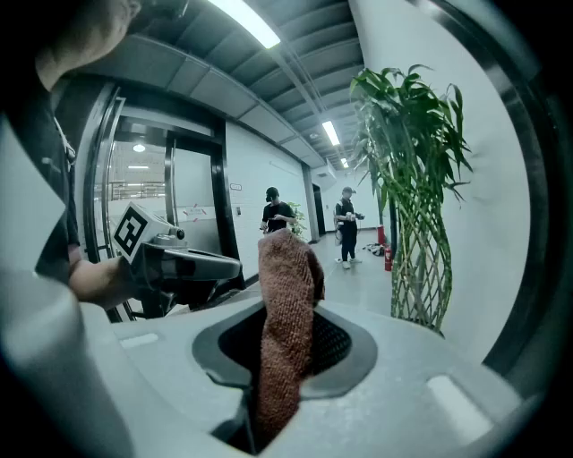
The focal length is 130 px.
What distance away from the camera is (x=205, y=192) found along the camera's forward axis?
1.986 m

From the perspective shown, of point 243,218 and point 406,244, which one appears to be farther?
point 243,218

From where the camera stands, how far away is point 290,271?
78mm

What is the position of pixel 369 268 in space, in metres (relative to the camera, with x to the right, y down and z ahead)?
(1.581, 0.779, 2.362)

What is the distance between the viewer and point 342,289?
191.5 centimetres

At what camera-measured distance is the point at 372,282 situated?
1906 mm

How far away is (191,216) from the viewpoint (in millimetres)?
1765

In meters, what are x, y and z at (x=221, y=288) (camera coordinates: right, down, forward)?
(-1.119, 0.997, 2.025)

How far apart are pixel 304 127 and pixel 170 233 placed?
12.224 ft

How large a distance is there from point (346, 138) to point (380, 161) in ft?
12.894

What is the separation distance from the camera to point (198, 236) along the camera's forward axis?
184.0 centimetres

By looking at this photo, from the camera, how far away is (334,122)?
8.927ft

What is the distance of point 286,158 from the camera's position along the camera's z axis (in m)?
3.927

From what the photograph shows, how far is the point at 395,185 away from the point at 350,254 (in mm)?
2535

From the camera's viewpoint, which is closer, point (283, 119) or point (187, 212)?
point (187, 212)

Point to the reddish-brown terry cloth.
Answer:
[287,321]

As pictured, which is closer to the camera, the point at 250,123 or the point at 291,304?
the point at 291,304

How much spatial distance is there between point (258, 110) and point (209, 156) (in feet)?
3.829
